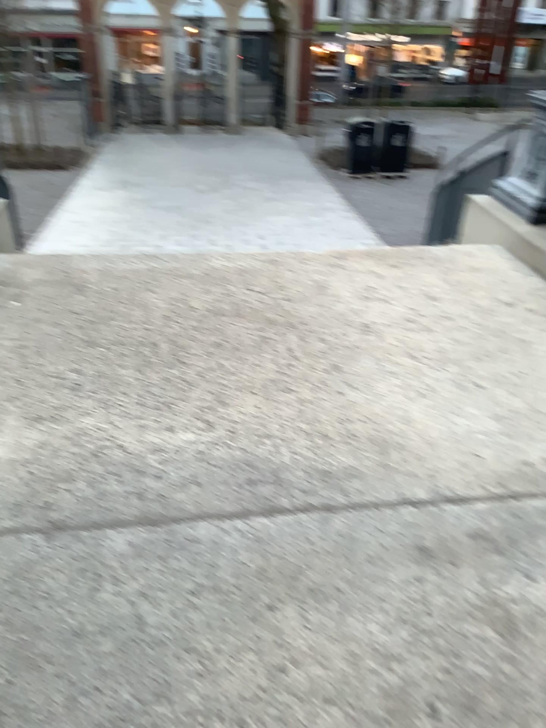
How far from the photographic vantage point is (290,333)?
9.97 ft

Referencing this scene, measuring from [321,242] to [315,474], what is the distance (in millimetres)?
2348

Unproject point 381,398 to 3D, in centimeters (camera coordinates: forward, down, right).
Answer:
(254, 18, 46)

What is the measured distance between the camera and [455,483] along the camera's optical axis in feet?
6.84

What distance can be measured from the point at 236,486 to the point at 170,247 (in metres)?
2.34

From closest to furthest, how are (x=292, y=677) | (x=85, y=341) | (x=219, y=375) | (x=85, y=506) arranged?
(x=292, y=677) → (x=85, y=506) → (x=219, y=375) → (x=85, y=341)

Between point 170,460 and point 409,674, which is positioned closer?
point 409,674

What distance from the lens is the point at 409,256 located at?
13.1ft

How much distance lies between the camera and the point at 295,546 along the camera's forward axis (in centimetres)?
183

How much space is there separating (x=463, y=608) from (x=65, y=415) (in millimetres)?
1593

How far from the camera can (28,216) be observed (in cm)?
448

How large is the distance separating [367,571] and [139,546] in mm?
683

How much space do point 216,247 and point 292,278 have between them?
0.68 metres

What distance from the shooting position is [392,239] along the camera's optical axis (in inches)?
173

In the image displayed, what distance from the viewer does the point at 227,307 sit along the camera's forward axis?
10.8ft

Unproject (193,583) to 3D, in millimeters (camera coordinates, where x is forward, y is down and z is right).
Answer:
(1712, 645, -223)

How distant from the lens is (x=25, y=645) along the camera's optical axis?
154 cm

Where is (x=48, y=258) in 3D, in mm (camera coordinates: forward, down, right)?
(3789, -612, -1407)

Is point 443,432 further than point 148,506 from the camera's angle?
Yes

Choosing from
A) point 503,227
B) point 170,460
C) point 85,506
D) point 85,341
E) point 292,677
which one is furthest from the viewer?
point 503,227

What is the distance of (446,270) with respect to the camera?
380 centimetres

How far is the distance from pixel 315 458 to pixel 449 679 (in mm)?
871

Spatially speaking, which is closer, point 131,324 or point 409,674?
point 409,674
